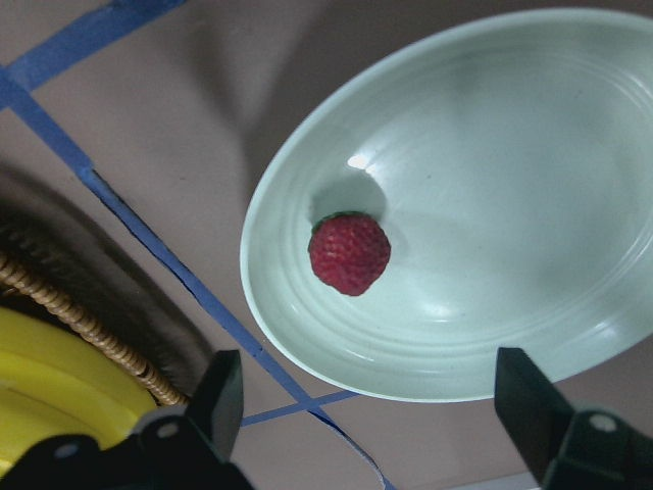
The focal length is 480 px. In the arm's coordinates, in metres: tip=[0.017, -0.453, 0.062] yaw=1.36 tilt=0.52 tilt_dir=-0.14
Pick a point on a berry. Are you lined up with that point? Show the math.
Berry: at (350, 245)
Spot straight below the gripper: (361, 286)
Gap right in the picture ≈ -0.004 m
Gap up in the picture ≈ 0.015 m
Picture right, in the arm's axes = (cos(yaw), sin(yaw)) = (cos(1.36), sin(1.36)) = (0.209, 0.978)
Picture up, in the arm's axes = (-sin(yaw), cos(yaw)) = (-0.978, 0.209)
Move = gap right × picture right + gap up × picture up = -0.004 × (0.209, 0.978) + 0.015 × (-0.978, 0.209) = (-0.016, -0.001) m
New position = tip + move = (0.017, -0.453) + (-0.016, -0.001) = (0.001, -0.454) m
Distance to move = √((-0.016)² + (-0.001)²) = 0.016 m
Lined up (within 0.02 m)? 0.016 < 0.02, so yes
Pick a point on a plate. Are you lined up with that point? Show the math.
Plate: at (493, 143)
Spot straight below the gripper: (361, 286)
Gap right in the picture ≈ 0.050 m
Gap up in the picture ≈ 0.043 m
Picture right, in the arm's axes = (cos(yaw), sin(yaw)) = (cos(1.36), sin(1.36)) = (0.209, 0.978)
Picture up, in the arm's axes = (-sin(yaw), cos(yaw)) = (-0.978, 0.209)
Move = gap right × picture right + gap up × picture up = 0.050 × (0.209, 0.978) + 0.043 × (-0.978, 0.209) = (-0.032, 0.058) m
New position = tip + move = (0.017, -0.453) + (-0.032, 0.058) = (-0.015, -0.395) m
Distance to move = √((-0.032)² + 0.058²) = 0.066 m
Lined up (within 0.02 m)? 0.066 ≥ 0.02, so no
